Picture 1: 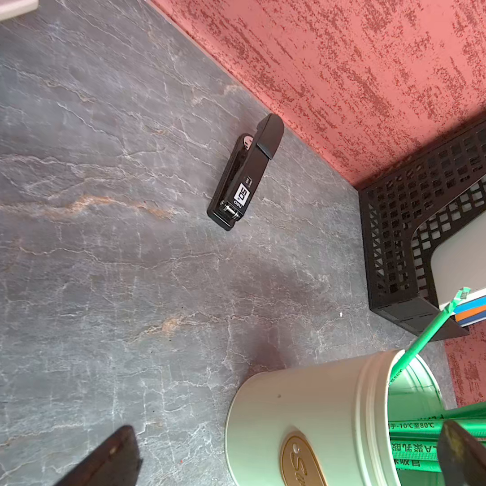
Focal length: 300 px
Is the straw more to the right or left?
right

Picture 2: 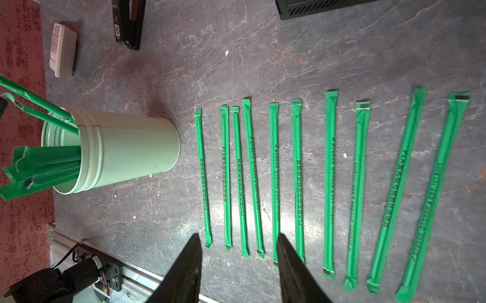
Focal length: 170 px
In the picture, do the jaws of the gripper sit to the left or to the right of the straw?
right

